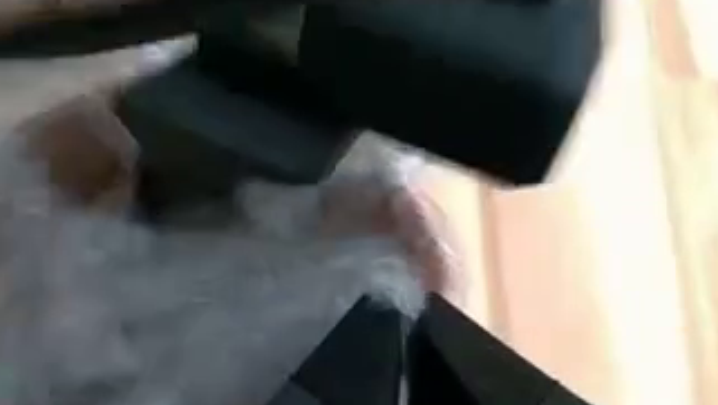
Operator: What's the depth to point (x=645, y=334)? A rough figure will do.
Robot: 25 cm.
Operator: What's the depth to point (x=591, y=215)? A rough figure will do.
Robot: 27 cm.
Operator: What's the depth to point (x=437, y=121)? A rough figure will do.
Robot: 11 cm.
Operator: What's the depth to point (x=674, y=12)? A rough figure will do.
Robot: 32 cm.
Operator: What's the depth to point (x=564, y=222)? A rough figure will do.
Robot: 26 cm.
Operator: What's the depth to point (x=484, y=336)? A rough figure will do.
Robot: 9 cm.
